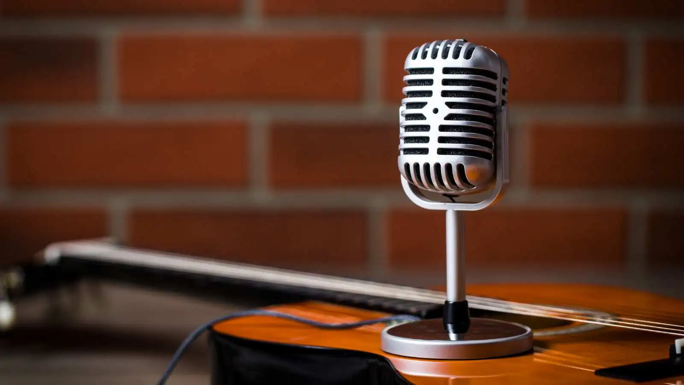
Prompt: What would the round microphone base measure tip to tip?
A. 1.5 inches
B. 2.3 inches
C. 3.5 inches
Response: C. 3.5 inches

Prompt: What's the grasp width for the microphone head?
A. 4.9 inches
B. 1.2 inches
C. 0.6 inches
D. 2.5 inches
Response: D. 2.5 inches

Prompt: Distance, the microphone head at column 451, row 116 to the vintage microphone at column 455, row 184?
A. 2.8 inches
B. 1.6 inches
Response: B. 1.6 inches

Prompt: Between the vintage microphone and the microphone head, which object is physically bigger?
A. the vintage microphone
B. the microphone head
Response: A. the vintage microphone

Prompt: depth of the vintage microphone
A. 28.1 inches
B. 57.0 inches
Response: A. 28.1 inches

